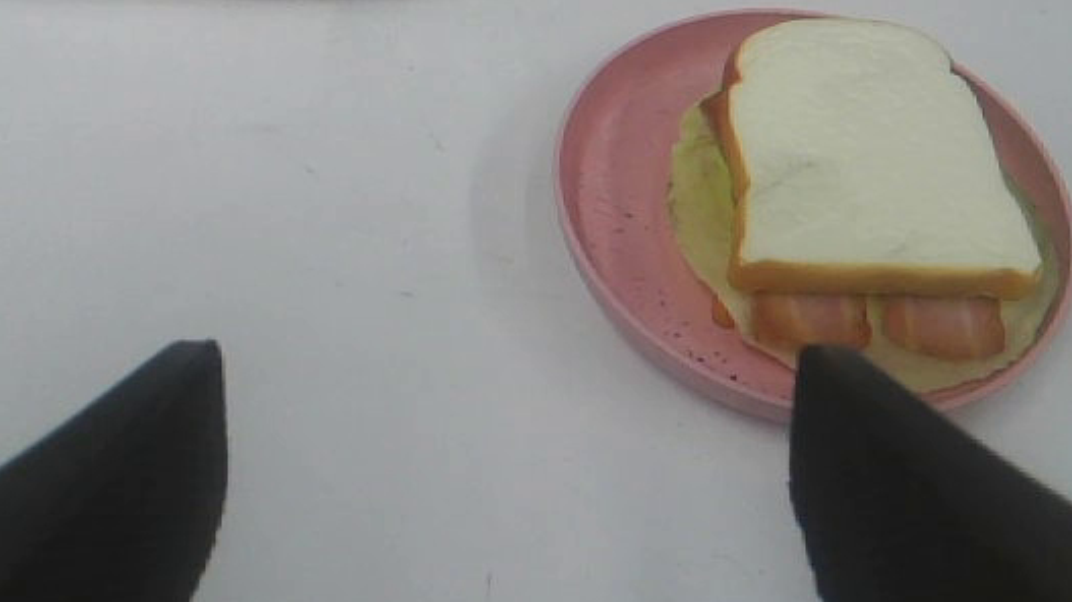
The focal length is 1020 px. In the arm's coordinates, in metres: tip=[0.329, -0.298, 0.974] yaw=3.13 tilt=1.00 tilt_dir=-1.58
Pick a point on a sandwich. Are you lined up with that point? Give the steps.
Sandwich: at (871, 169)
Going straight down, the gripper lands: below the image
Offset right in the image ≈ 0.142 m
Offset up in the image ≈ 0.182 m
Image right, in the arm's axes = (cos(yaw), sin(yaw)) = (cos(3.13), sin(3.13)) = (-1.000, 0.012)
Image up, in the arm's axes = (-sin(yaw), cos(yaw)) = (-0.012, -1.000)
Move = offset right × image right + offset up × image up = 0.142 × (-1.000, 0.012) + 0.182 × (-0.012, -1.000) = (-0.144, -0.180) m
Goal = tip + move = (0.329, -0.298) + (-0.144, -0.180) = (0.185, -0.478) m
Length of the move = √((-0.144)² + (-0.180)²) = 0.231 m
Lined up (within 0.02 m)? 0.231 ≥ 0.02, so no
